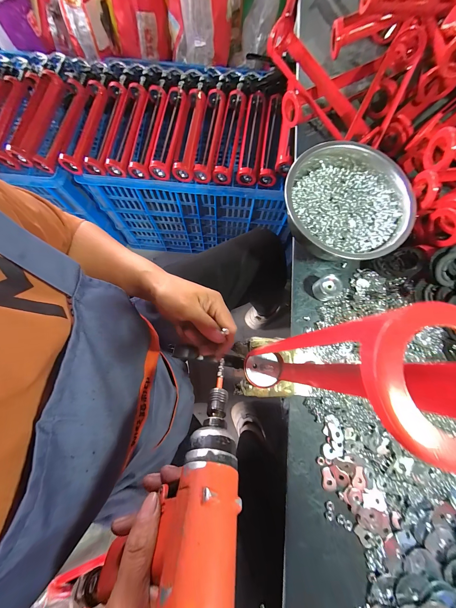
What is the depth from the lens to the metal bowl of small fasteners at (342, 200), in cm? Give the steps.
Opposite edges: (285, 202), (416, 203)
Real size across the line of sight ≈ 20.6 cm
Size in the image = √((416 − 285)² + (203 − 202)²) = 131 px
Focal length ≈ 220 px
Distance = focal length × real size ÷ size in the image = 220 × 20.6 ÷ 131 = 34.6 cm
